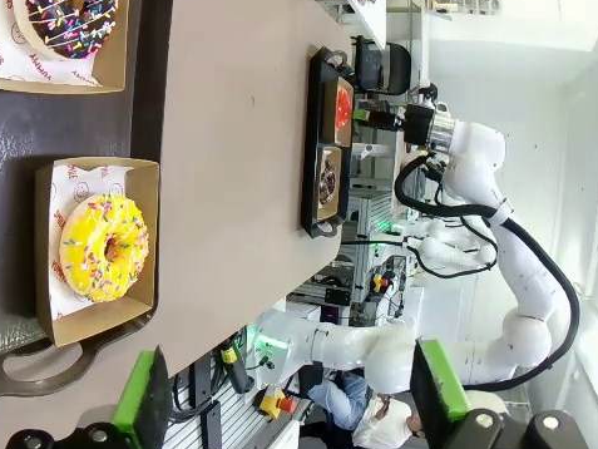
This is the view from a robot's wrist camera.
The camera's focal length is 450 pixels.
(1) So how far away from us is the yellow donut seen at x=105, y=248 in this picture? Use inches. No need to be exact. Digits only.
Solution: 14
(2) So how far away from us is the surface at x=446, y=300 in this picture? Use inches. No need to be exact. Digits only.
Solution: 119
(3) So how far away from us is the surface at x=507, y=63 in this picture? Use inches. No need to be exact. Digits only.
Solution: 159
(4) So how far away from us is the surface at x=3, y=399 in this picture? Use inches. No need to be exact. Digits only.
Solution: 11
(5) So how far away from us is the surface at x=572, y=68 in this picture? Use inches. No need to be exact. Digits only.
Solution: 148
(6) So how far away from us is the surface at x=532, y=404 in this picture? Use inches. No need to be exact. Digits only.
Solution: 165
